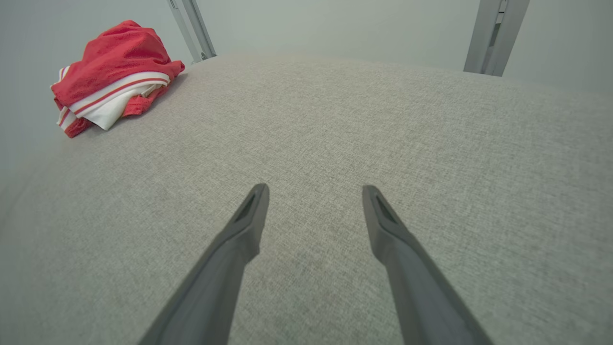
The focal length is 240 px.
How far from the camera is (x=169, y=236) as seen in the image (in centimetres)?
16.1

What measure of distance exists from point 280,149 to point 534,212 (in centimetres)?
17.0

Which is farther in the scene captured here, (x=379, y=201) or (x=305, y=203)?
(x=305, y=203)

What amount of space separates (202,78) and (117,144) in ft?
0.558

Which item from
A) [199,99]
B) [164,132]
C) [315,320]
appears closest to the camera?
[315,320]

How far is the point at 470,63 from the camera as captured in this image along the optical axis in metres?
0.509

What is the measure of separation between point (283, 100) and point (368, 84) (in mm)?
98

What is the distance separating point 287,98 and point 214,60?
29.0 cm

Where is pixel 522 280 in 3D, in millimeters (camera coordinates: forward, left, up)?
(102, -98, -49)

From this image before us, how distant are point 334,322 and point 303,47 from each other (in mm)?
788

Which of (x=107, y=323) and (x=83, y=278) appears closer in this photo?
(x=107, y=323)

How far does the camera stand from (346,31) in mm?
630

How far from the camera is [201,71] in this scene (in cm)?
42.1

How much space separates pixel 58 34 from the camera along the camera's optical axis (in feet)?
2.035

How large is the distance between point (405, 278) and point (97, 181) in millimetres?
286

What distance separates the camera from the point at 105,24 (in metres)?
0.698

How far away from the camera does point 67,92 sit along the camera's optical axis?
27.3cm

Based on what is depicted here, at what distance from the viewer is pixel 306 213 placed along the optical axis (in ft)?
0.489

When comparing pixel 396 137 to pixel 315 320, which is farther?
pixel 396 137

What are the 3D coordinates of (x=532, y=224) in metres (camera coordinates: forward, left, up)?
(0.119, -0.118, -0.028)

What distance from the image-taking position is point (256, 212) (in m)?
0.089

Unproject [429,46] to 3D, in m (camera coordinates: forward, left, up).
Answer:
(0.535, -0.284, 0.284)

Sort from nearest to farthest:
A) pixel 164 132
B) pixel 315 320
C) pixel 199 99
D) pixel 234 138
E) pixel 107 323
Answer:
1. pixel 315 320
2. pixel 107 323
3. pixel 234 138
4. pixel 164 132
5. pixel 199 99
